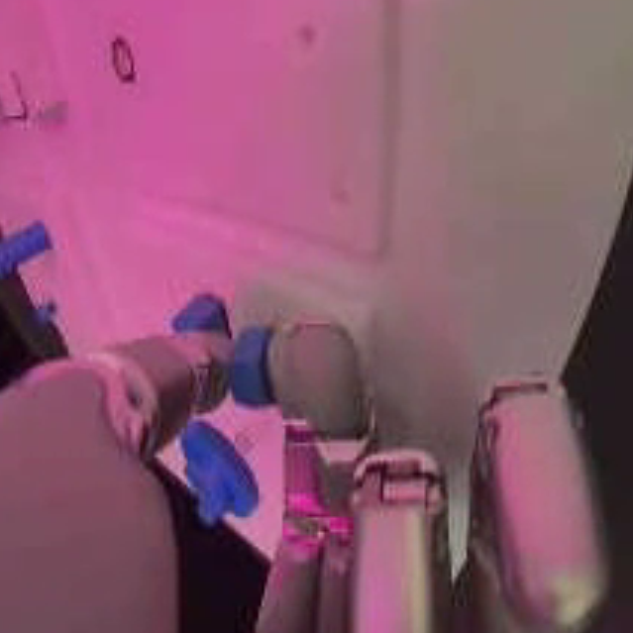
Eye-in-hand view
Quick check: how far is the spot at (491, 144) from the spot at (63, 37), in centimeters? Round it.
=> Looks like 15 centimeters.
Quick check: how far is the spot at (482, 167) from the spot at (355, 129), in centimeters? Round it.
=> Looks like 3 centimeters.
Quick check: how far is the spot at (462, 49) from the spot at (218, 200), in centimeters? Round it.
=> Looks like 8 centimeters.
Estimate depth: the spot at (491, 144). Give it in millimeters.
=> The camera is 81 millimeters from the spot at (491, 144).
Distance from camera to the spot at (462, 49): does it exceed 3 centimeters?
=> yes
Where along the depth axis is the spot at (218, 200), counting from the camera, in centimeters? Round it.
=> About 12 centimeters.
